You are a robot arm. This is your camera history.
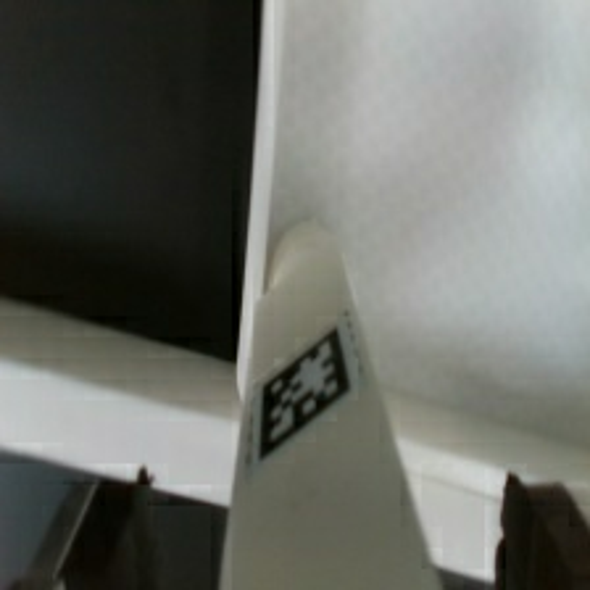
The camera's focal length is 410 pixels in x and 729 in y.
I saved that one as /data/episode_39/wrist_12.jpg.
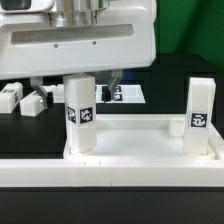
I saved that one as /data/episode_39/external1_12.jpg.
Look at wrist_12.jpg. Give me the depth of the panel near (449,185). 17.3 centimeters
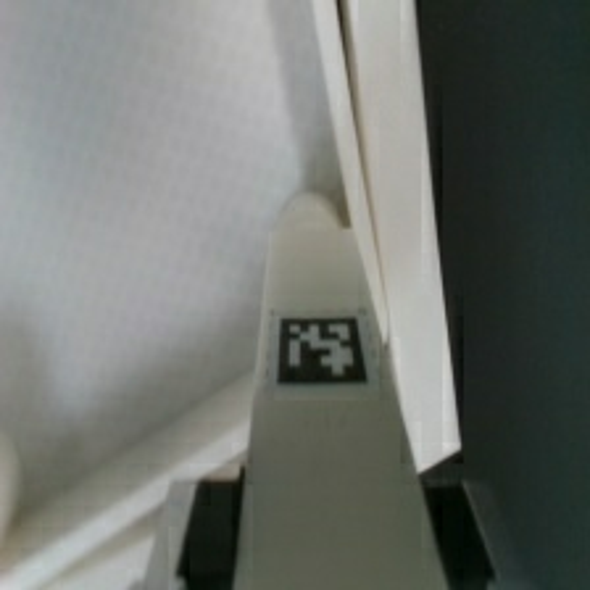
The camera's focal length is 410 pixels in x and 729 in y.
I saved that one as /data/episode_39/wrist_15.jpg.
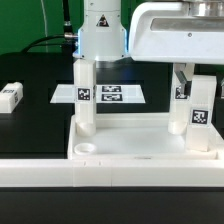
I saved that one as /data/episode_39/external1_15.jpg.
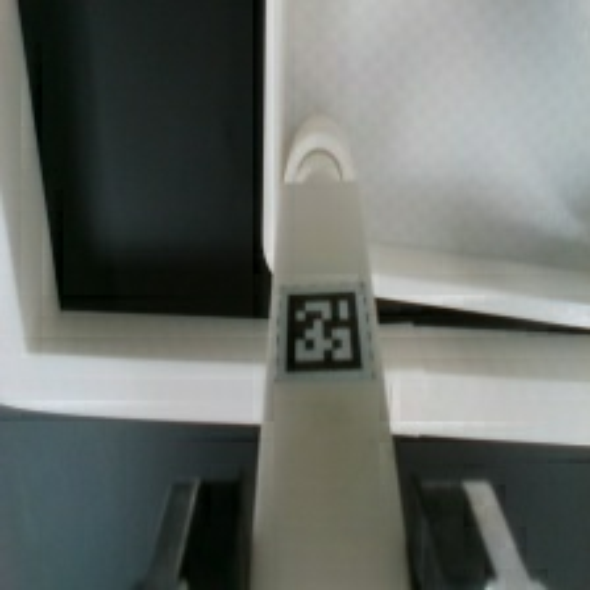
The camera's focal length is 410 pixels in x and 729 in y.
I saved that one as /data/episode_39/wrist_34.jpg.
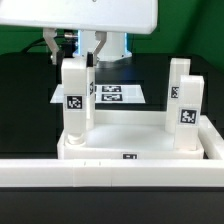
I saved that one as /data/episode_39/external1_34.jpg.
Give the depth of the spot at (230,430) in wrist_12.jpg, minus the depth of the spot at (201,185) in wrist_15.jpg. -2.4 centimeters
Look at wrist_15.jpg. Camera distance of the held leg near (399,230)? 15.3 centimeters
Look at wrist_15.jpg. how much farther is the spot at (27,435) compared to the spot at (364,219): 4.1 centimeters
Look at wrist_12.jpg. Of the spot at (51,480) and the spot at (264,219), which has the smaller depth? The spot at (264,219)
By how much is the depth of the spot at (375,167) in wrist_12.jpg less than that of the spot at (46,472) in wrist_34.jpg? 9.8 centimeters
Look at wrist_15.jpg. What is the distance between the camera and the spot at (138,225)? 17.8 centimeters
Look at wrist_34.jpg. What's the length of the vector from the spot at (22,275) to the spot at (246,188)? 11.5 centimeters
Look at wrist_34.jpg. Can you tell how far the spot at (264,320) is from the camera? 23.3 centimeters
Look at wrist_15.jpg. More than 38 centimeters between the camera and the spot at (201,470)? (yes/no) No
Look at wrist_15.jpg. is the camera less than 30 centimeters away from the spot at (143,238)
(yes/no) Yes
